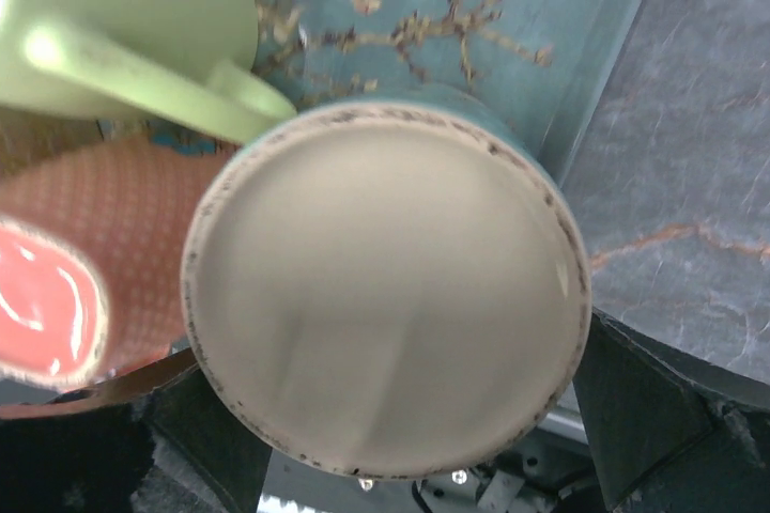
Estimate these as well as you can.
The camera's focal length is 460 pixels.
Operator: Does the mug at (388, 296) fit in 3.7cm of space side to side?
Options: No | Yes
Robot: No
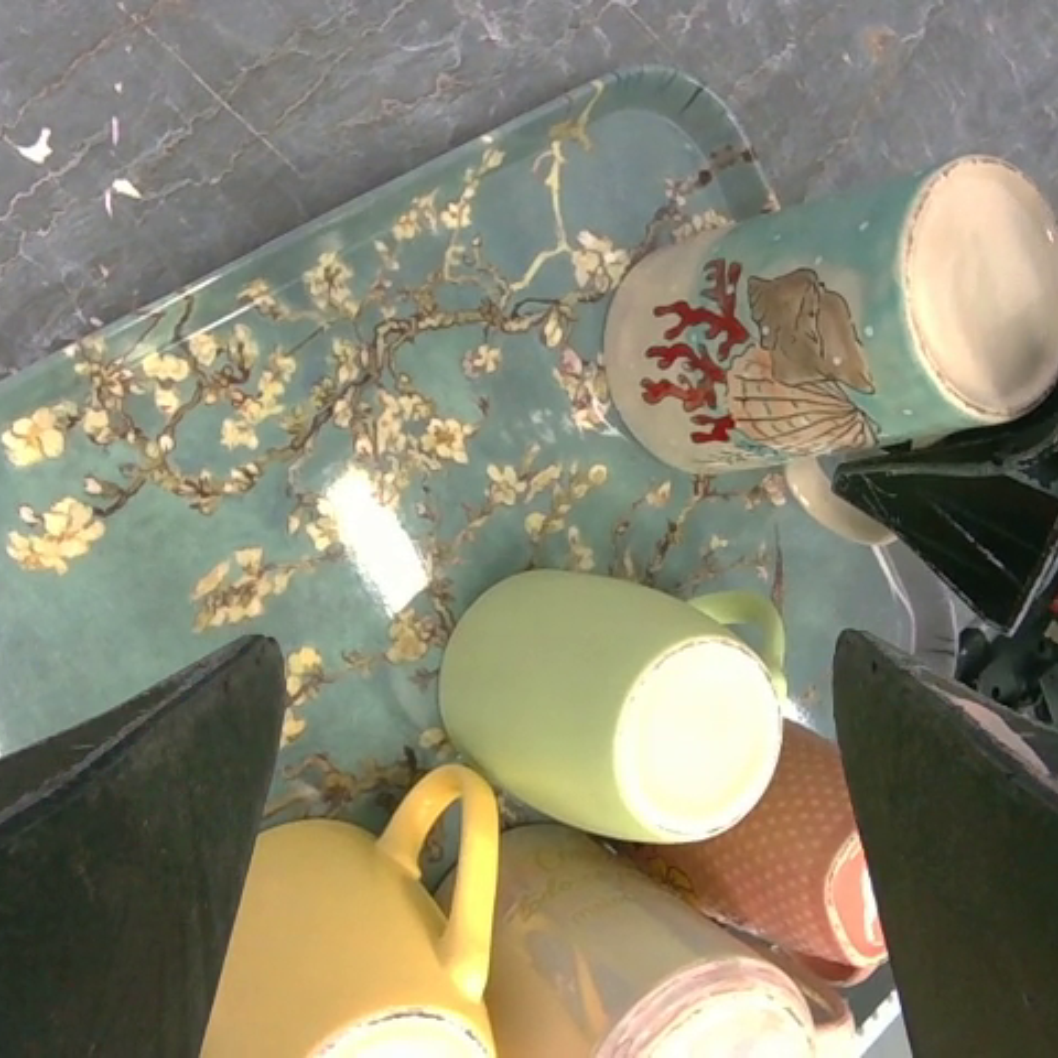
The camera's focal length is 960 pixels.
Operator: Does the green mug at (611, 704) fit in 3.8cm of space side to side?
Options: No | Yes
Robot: No
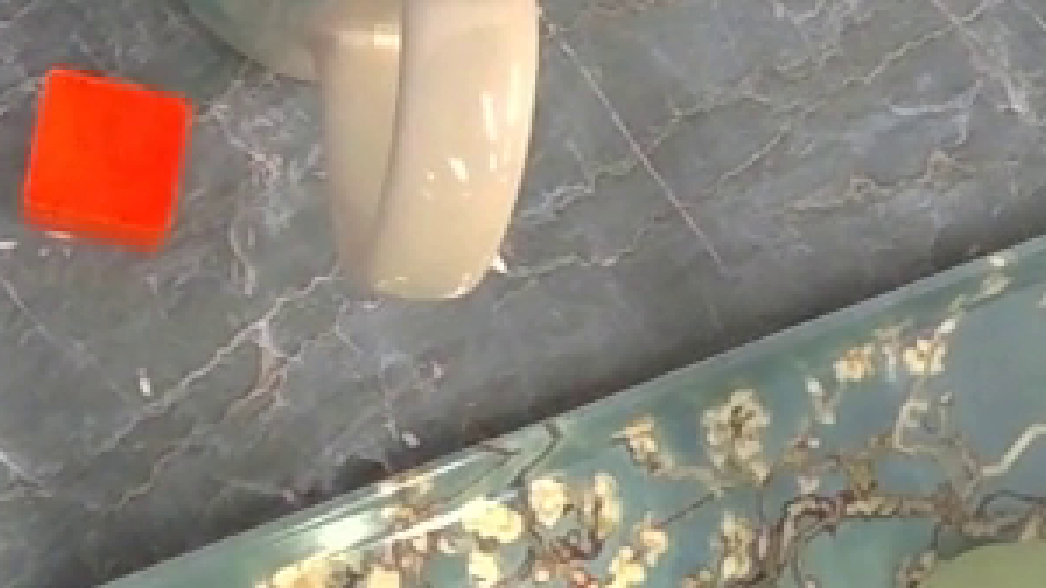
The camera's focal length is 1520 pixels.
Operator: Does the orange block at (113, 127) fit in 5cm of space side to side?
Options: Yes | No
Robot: Yes
